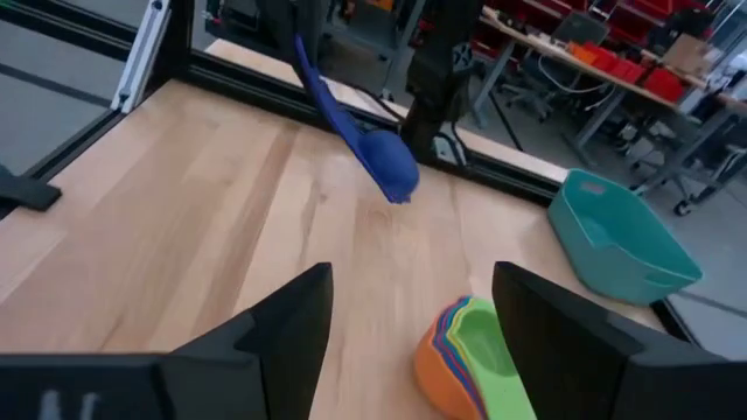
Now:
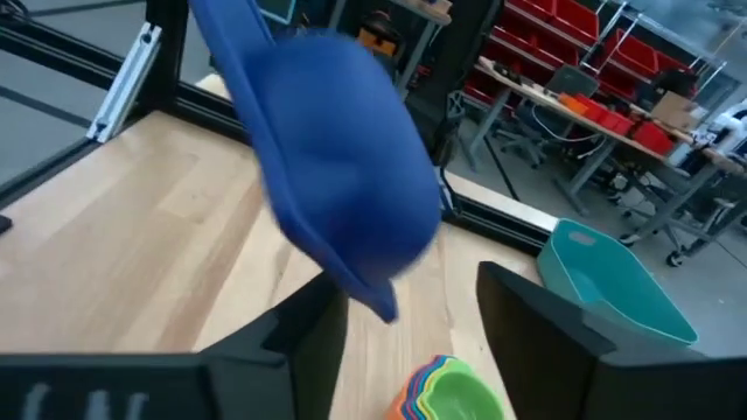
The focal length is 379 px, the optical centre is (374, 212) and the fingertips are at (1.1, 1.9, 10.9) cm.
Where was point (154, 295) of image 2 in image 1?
[198, 252]
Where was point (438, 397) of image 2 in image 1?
[465, 330]
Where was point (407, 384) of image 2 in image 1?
[436, 320]
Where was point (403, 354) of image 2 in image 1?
[426, 296]
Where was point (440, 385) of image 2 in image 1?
[466, 321]
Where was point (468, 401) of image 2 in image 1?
[492, 334]
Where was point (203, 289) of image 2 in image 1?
[241, 244]
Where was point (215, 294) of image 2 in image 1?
[252, 248]
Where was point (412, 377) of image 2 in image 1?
[440, 314]
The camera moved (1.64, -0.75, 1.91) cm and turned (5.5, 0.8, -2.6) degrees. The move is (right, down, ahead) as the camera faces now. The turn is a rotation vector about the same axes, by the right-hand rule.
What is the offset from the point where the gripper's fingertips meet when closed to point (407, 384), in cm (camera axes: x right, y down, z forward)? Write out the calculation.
Match in image 1: (436, 320)
Lens distortion: small
With the camera's turn undone = (436, 320) rotated by (-5.5, -0.8, 2.6) degrees = (427, 363)
Disparity in y = 363 - 384 = -21 px
Pixels from centre = 363 - 212 = 151 px
Depth = (focal length * move down - pixels from centre * move ahead) / disparity = (379 * (-0.75) - 151 * 1.91) / (-21) = (-284.25 - 288.41) / (-21) = -572.66 / (-21) = 27.3 cm
Right of the camera = (x - centre x) * depth / focal length = (407 - 374) * 27.3 / 379 = 2.4 cm
Down from the camera = (y - centre y) * depth / focal length = (384 - 212) * 27.3 / 379 = 12.4 cm
From the fingertips = (right, down, depth) - fingertips = (2.4, 12.4, 27.3) - (1.1, 1.9, 10.9) = (1.3, 10.5, 16.4) cm
Between the fingers? no
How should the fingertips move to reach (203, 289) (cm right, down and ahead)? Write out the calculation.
Match in image 1: (241, 244)
Lens distortion: small
With the camera's turn undone = (241, 244) rotated by (-5.5, -0.8, 2.6) degrees = (231, 275)
Disparity in x = 231 - 203 = 28 px
Pixels from centre = 231 - 374 = -143 px
Depth = (focal length * move right - pixels from centre * move ahead) / disparity = (379 * 1.64 - (-143) * 1.91) / 28 = (621.56 - (-273.13)) / 28 = 894.69 / 28 = 32.0 cm
Right of the camera ~ -14.6 cm
Down from the camera ~ 6.6 cm
From the fingertips = (right, down, depth) - fingertips = (-14.6, 6.6, 32.0) - (1.1, 1.9, 10.9) = (-15.7, 4.7, 21.1) cm
Between the fingers? no
